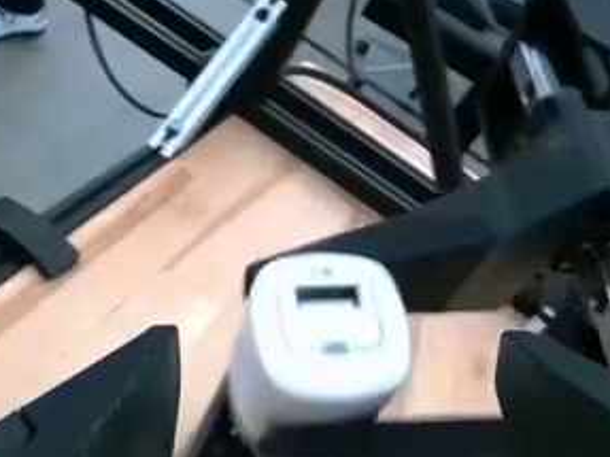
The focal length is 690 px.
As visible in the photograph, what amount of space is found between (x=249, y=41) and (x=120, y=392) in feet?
1.58

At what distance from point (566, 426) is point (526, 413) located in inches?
0.42

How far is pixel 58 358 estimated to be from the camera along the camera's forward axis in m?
0.35

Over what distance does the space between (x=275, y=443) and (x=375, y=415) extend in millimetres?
20

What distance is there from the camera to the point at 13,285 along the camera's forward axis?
0.36 meters

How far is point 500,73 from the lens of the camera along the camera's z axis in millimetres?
207

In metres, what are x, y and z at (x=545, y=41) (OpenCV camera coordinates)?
(0.064, -0.050, 0.187)

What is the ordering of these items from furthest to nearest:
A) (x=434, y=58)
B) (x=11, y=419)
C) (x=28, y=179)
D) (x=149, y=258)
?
(x=28, y=179) > (x=434, y=58) > (x=149, y=258) > (x=11, y=419)

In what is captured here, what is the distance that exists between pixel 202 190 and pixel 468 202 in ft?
1.22

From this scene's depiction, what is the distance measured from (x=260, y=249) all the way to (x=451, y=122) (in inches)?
7.23

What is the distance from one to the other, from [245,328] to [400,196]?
47.5 centimetres

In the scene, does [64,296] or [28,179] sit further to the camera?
[28,179]

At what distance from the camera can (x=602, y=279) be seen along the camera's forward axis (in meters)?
0.16

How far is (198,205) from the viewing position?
487 mm

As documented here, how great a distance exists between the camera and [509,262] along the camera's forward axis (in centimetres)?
15.1

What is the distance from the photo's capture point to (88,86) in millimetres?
1992

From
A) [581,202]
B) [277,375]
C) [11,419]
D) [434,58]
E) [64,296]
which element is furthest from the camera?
[434,58]

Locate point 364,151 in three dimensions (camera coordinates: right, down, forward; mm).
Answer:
(52, -68, 619)

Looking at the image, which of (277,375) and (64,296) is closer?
(277,375)

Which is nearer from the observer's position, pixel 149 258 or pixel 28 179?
pixel 149 258

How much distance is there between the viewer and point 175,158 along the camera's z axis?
51.4cm

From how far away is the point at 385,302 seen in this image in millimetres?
128

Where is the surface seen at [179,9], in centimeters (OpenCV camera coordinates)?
(-11.8, -20.4, 64.2)
